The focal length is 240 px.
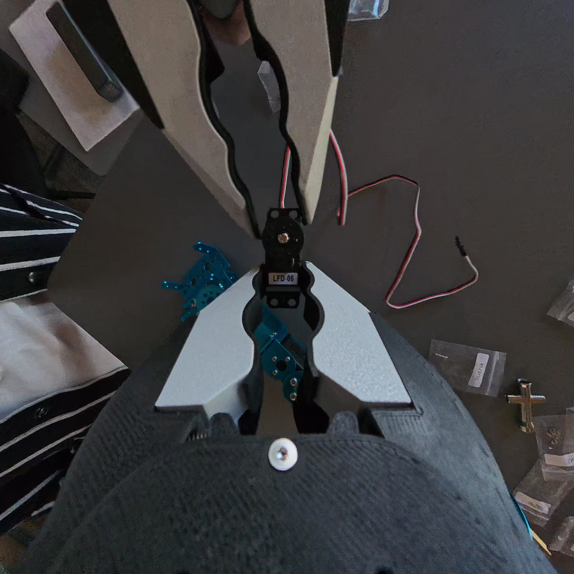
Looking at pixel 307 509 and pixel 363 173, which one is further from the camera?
pixel 363 173

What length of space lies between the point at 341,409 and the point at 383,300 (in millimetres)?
167

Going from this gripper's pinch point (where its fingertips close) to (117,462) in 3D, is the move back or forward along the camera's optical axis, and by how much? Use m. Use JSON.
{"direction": "back", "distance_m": 0.101}

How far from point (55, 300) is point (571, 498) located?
550mm

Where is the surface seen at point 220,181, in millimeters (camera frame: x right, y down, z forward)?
(-30, -48, 110)

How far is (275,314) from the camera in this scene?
9.18 inches

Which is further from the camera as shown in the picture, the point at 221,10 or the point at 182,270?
the point at 182,270

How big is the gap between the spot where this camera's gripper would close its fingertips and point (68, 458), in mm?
389

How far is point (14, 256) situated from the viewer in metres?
0.248

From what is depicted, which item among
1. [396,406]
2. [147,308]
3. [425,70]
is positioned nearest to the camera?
[396,406]

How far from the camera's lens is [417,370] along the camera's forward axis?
0.072m

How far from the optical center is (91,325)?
26.3 centimetres

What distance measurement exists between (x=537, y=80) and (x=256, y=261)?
250mm

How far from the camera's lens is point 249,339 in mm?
83

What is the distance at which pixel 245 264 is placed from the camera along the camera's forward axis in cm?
22.9

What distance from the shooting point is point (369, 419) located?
62 millimetres

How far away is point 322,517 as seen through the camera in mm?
42

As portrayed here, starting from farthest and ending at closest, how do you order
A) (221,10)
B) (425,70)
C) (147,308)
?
1. (147,308)
2. (425,70)
3. (221,10)

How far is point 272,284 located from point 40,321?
303 millimetres

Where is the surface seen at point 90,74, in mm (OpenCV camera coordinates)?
(-417, -451, 511)

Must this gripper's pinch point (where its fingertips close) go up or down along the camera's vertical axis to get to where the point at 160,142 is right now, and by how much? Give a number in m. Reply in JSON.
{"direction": "up", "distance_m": 0.118}

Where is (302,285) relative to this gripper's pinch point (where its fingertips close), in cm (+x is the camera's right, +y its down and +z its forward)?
(1.0, 1.2, -2.4)

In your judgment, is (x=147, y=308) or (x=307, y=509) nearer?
(x=307, y=509)

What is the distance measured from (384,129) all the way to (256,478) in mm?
234

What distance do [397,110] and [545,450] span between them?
323 mm

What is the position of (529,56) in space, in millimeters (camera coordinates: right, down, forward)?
(173, -164, 172)

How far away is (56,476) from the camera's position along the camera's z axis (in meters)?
0.294
